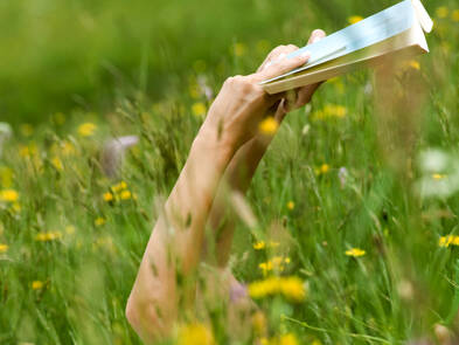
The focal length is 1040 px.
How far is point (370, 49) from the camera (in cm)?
114.2
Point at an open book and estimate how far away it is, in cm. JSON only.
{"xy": [361, 46], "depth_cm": 115.7}
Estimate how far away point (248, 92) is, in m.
1.25
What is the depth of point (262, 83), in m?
1.24
